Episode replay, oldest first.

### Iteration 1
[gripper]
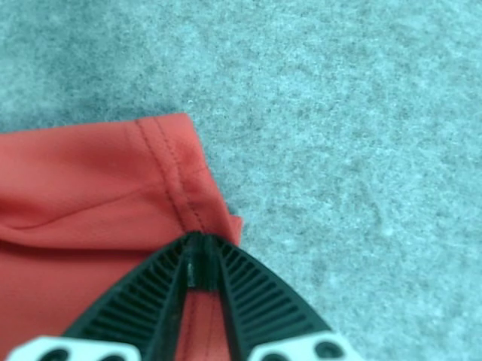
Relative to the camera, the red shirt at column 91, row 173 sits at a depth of twelve centimetres.
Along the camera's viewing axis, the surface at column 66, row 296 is twelve centimetres out.
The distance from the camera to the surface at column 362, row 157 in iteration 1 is fifteen centimetres.

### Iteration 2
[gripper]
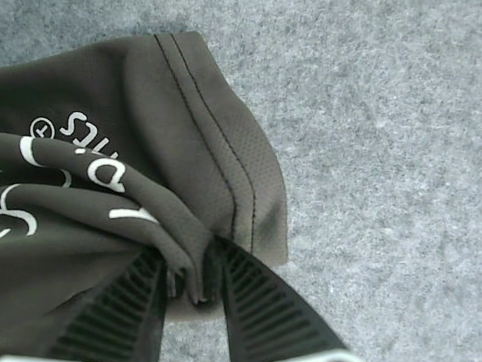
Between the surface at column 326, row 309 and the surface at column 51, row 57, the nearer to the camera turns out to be the surface at column 51, row 57.
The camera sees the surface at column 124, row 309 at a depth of nine centimetres.
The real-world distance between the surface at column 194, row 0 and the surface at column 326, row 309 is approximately sixteen centimetres.
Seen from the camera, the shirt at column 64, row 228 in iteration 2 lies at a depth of fourteen centimetres.
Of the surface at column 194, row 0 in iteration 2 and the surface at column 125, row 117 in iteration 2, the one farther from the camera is the surface at column 194, row 0 in iteration 2.
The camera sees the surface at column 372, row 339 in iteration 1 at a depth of thirteen centimetres.
